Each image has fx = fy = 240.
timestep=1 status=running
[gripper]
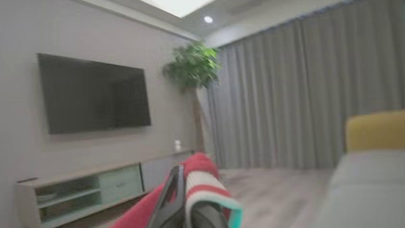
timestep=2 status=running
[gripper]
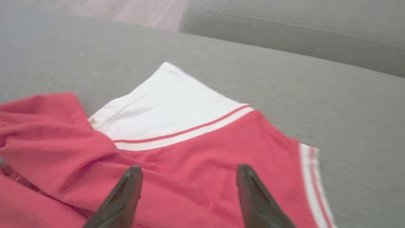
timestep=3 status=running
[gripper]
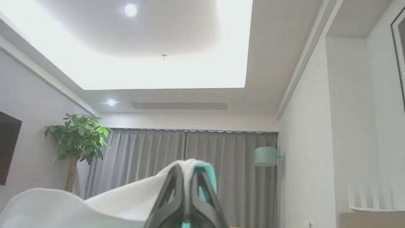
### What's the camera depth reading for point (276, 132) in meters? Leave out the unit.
3.61

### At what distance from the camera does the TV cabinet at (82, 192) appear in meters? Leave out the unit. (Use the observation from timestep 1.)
1.92

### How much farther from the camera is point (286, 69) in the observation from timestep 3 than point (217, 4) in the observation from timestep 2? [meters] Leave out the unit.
2.21

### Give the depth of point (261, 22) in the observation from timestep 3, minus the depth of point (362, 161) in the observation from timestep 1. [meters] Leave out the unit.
0.44

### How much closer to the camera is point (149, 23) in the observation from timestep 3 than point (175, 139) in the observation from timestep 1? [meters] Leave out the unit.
0.97

